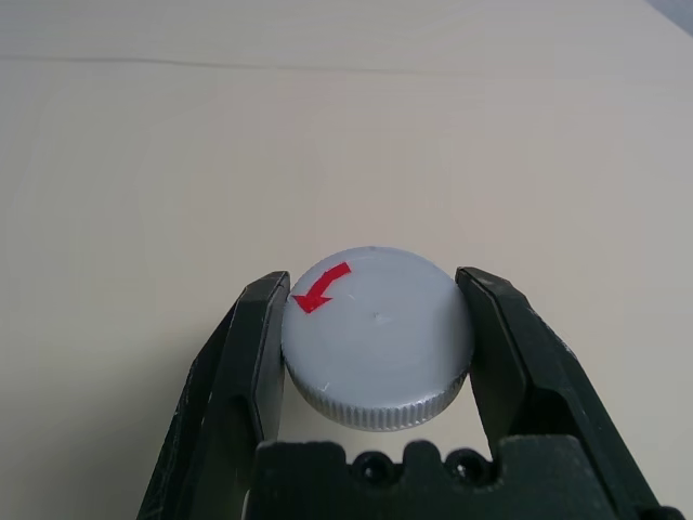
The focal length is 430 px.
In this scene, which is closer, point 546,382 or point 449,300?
point 546,382

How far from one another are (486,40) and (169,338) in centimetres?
45.0

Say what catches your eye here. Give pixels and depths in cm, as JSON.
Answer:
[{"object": "cap", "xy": [379, 336], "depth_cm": 10.4}]

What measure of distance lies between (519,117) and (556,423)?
336 millimetres

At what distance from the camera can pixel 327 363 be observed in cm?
10.0

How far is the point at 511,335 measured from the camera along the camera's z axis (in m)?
0.09

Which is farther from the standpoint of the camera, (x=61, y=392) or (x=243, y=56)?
(x=243, y=56)

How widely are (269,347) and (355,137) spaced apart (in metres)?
0.26

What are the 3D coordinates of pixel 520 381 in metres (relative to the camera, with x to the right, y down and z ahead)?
(0.034, 0.023, 0.081)

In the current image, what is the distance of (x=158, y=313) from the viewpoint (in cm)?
21.6

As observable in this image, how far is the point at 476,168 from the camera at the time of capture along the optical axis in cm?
30.5

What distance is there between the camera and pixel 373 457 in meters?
0.06

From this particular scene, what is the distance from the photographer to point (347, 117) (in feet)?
1.14

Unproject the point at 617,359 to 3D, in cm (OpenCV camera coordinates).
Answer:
(13.6, 4.9, 20.8)

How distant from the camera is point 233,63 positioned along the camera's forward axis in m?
0.41

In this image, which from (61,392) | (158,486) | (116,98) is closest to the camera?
(158,486)

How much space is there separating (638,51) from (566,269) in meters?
0.37

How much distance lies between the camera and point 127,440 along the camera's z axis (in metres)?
0.17
